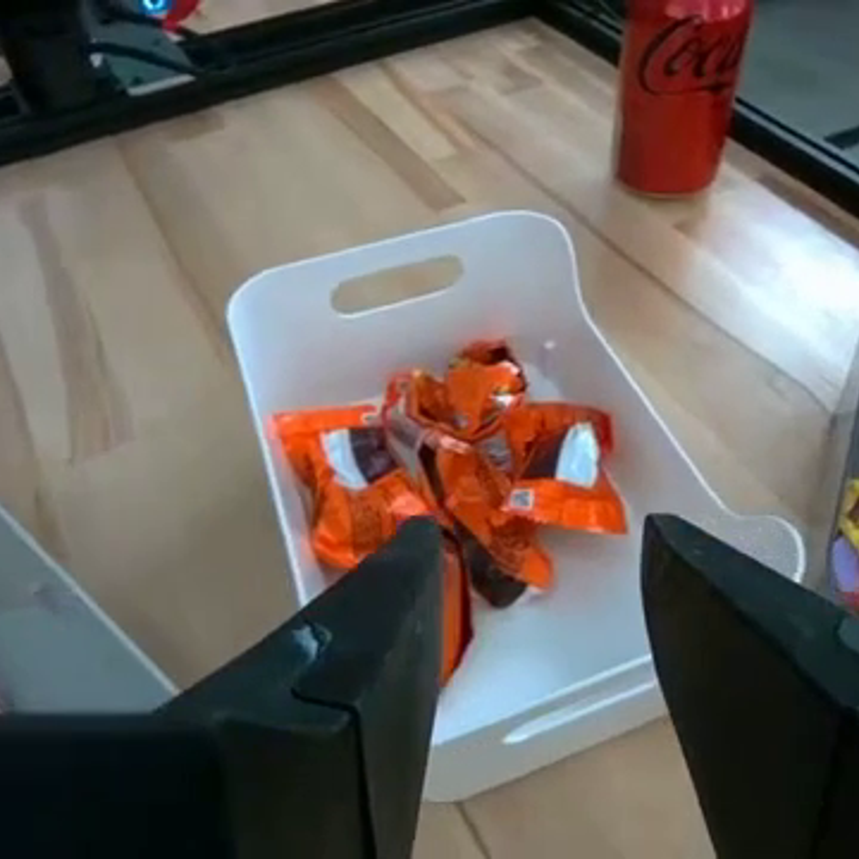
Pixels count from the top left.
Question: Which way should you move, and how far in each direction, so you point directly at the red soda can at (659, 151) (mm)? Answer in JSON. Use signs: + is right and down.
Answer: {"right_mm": 86, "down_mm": -46}

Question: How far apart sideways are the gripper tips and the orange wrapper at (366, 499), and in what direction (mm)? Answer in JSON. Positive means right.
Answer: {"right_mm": -56}

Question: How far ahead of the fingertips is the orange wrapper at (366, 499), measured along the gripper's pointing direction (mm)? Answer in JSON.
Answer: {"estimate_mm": 169}

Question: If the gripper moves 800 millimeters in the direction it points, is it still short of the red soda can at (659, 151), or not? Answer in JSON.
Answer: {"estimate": false}

